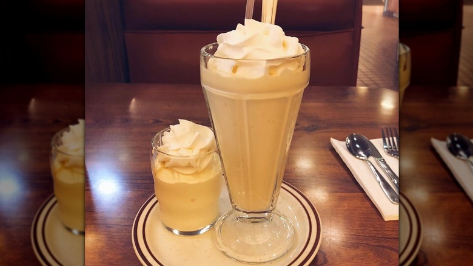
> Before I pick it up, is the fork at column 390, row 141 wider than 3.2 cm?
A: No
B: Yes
A
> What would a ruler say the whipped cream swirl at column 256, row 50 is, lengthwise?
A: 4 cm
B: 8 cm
B
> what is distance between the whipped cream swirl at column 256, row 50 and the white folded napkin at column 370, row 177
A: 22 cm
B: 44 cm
A
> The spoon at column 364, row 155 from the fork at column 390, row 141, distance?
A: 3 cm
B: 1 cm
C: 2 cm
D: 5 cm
D
